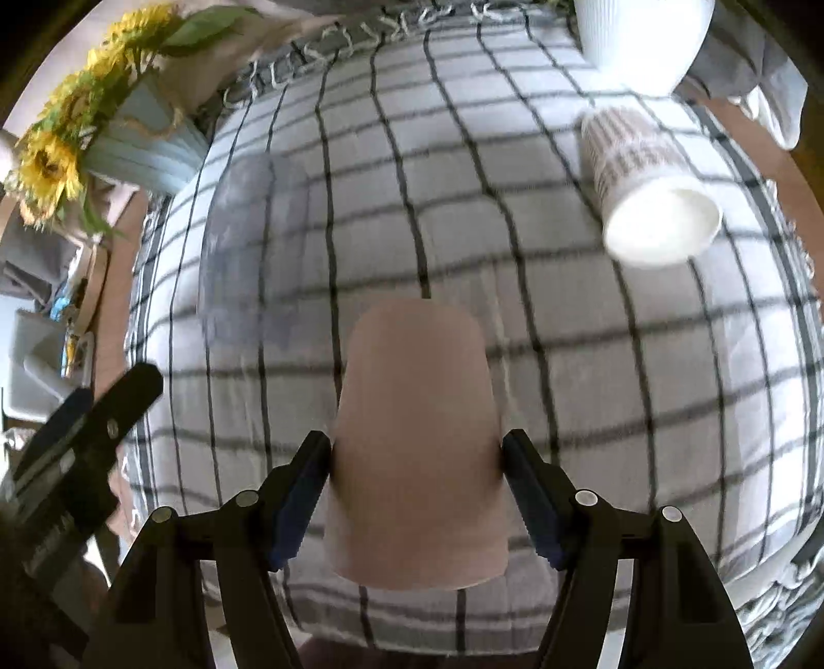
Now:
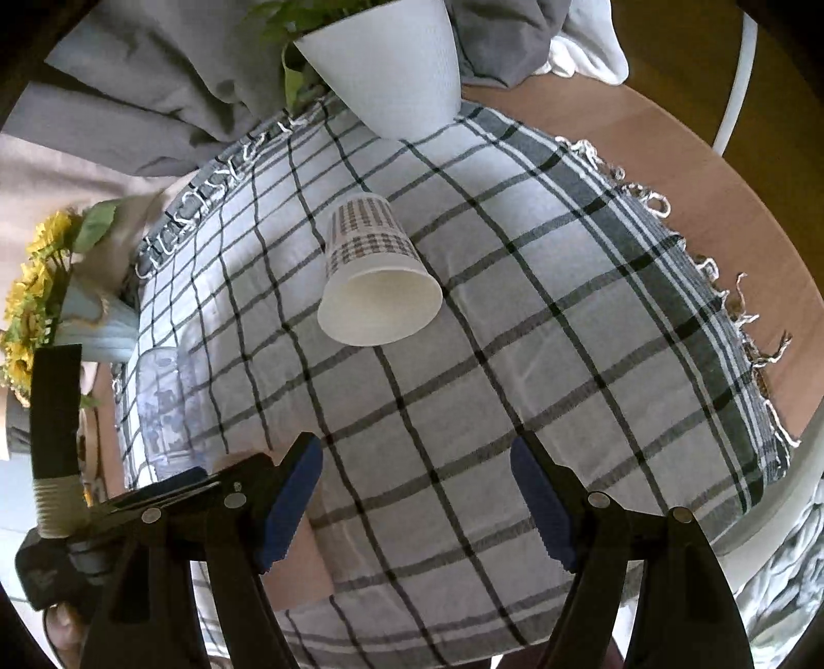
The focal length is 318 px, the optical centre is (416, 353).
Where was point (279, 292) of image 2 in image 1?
[478, 154]
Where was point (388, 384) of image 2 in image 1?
[623, 308]
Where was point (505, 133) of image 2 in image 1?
[717, 135]
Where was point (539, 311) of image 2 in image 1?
[743, 300]
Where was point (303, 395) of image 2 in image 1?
[506, 281]
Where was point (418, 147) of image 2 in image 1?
[643, 100]
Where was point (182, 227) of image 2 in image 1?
[306, 62]
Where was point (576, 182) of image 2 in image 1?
[766, 211]
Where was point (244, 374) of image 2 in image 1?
[405, 227]
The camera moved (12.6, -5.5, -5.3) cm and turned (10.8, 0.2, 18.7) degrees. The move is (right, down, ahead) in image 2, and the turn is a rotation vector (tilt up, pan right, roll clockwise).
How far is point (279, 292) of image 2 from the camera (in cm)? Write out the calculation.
Same point in image 1: (478, 154)
Lens distortion: too large to triangulate
Depth by eye ~ 26.6 cm
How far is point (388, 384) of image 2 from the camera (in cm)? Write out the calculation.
Same point in image 1: (623, 308)
Lens distortion: too large to triangulate
Depth by eye ~ 21.0 cm
